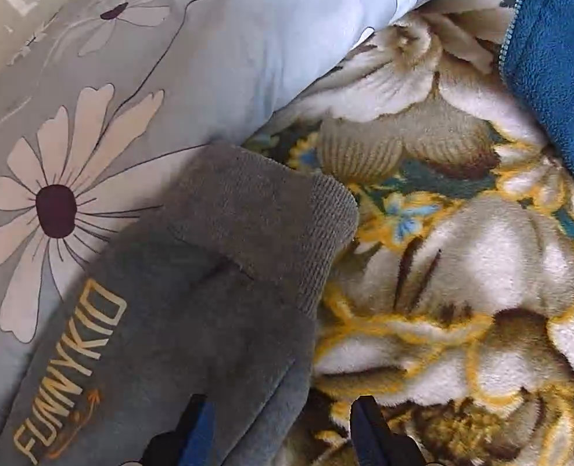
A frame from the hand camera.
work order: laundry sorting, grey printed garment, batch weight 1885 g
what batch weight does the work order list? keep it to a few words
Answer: 1885 g
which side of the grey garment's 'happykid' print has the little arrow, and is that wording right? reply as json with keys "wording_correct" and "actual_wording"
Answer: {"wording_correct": false, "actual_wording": "funnykid"}
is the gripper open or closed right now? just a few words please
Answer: it's open
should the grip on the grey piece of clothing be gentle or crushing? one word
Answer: gentle
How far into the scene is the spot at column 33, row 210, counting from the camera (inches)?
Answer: Approx. 7.6 inches
